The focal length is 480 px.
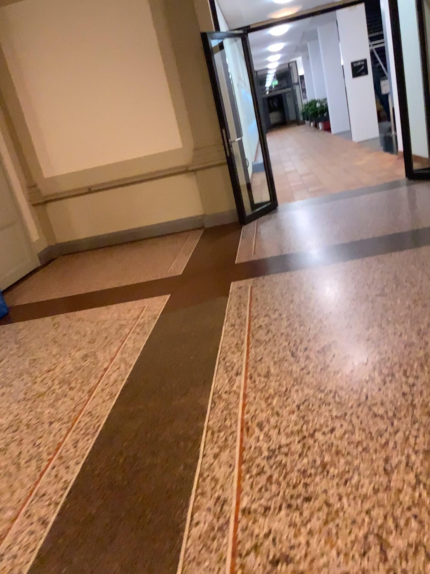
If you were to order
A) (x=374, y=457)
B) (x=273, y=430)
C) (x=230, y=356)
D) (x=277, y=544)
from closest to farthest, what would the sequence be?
(x=277, y=544), (x=374, y=457), (x=273, y=430), (x=230, y=356)

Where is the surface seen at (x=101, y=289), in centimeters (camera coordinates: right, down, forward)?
(-115, 9, 485)

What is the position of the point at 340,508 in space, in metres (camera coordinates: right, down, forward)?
(0.43, 0.78, 1.65)

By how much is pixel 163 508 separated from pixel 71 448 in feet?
2.38

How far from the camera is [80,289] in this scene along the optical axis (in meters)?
4.96

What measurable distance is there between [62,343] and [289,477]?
2.41m

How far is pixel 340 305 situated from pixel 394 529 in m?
1.86

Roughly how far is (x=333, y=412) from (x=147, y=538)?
37.6 inches

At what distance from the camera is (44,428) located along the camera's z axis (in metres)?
2.59

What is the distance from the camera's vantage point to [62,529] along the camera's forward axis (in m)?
1.85

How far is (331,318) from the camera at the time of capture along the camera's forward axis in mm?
3084

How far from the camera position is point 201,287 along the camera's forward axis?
4266 millimetres

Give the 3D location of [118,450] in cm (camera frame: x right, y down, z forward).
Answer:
(-44, 79, 223)

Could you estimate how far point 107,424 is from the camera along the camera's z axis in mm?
2475

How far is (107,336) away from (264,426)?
183 cm

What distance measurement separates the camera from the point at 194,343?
3.17 meters

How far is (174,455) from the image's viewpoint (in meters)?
2.12

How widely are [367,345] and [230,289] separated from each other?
1.56 meters

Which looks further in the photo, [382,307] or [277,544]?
[382,307]

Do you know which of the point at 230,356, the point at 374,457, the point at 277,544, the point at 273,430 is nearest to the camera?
the point at 277,544

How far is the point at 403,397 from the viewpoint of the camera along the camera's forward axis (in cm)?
214

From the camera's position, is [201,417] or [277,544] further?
[201,417]

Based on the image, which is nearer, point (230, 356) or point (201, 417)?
point (201, 417)
